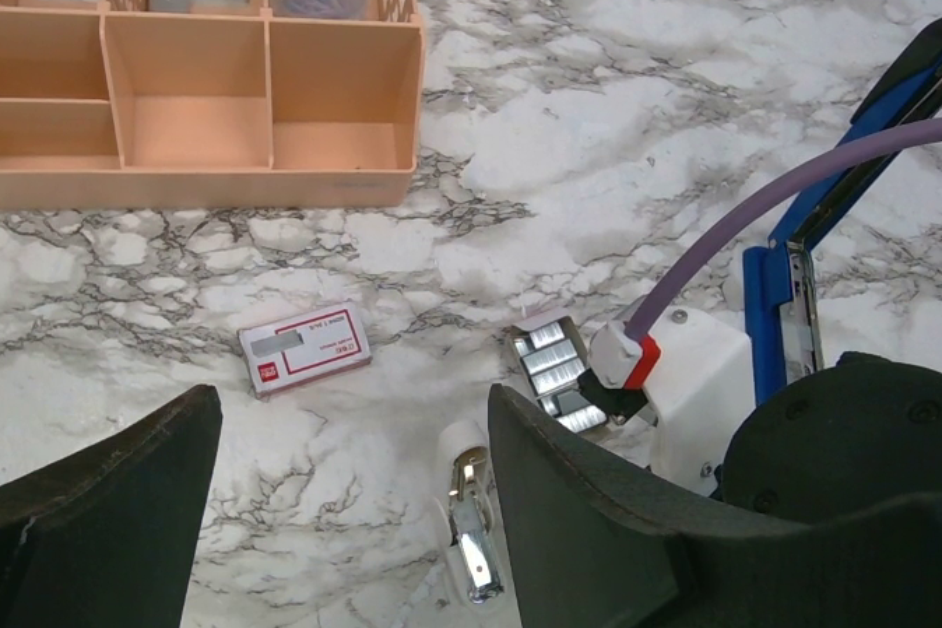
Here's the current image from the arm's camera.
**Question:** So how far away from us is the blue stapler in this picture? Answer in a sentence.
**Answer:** It's 31.2 centimetres away.

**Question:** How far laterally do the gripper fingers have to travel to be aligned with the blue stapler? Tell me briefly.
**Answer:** About 29.2 centimetres to the right.

